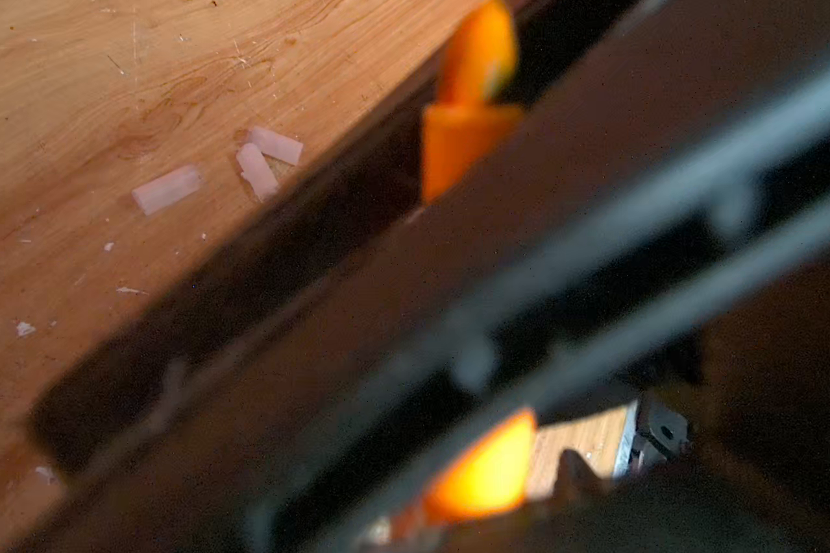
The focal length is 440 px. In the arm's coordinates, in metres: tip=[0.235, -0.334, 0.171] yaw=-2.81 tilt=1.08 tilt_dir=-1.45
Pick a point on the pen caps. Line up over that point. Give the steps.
Pen caps: at (167, 190)
Where the gripper would land: (294, 508)
Gap right in the image: about -0.093 m
Gap up in the image: about 0.146 m
Image right, in the arm's axes = (cos(yaw), sin(yaw)) = (cos(-2.81), sin(-2.81)) = (-0.946, -0.326)
Image up, in the arm's axes = (-sin(yaw), cos(yaw)) = (0.326, -0.946)
Move = gap right * image right + gap up * image up = -0.093 * (-0.946, -0.326) + 0.146 * (0.326, -0.946) = (0.136, -0.108) m
New position = tip + move = (0.235, -0.334) + (0.136, -0.108) = (0.371, -0.442) m
Distance to move = sqrt(0.136^2 + (-0.108)^2) = 0.174 m
Lined up to begin with (within 0.02 m)? 0.174 >= 0.02, so no
